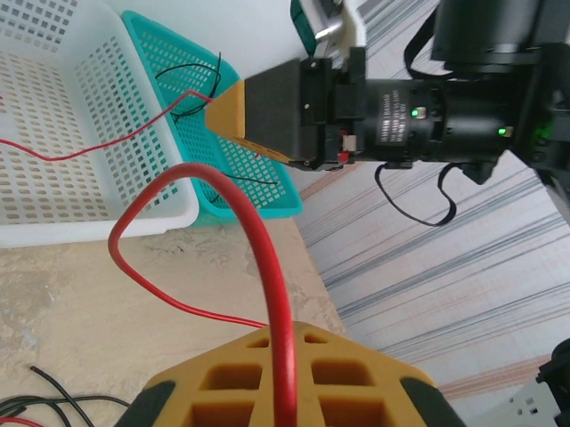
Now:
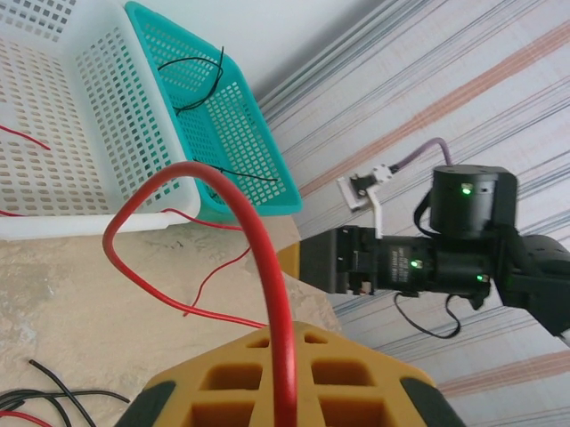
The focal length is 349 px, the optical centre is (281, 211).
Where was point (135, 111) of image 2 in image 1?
[133, 118]
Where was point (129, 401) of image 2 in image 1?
[129, 404]
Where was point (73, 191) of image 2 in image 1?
[73, 199]
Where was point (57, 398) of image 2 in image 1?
[58, 404]
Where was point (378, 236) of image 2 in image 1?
moved
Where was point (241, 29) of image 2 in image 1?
[238, 35]
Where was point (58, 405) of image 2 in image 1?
[59, 410]
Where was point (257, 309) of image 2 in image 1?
[258, 311]
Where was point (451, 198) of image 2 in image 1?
moved
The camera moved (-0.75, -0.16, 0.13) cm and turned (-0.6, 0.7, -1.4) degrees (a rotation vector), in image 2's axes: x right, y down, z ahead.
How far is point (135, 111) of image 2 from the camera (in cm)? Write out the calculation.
Match in image 1: (133, 118)
Lens distortion: small
With the camera's turn undone = (133, 118) rotated by (0.6, -0.7, 1.4) degrees = (130, 110)
Disparity in x = 130 - 135 = -5 px, too small to triangulate
Depth ≈ 43.8 cm
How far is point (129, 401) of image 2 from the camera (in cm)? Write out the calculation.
Match in image 1: (129, 404)
Lens distortion: small
With the camera's turn undone = (129, 404) rotated by (0.6, -0.7, 1.4) degrees = (120, 396)
Disparity in x = 120 - 129 = -9 px, too small to triangulate
Depth ≈ 33.4 cm
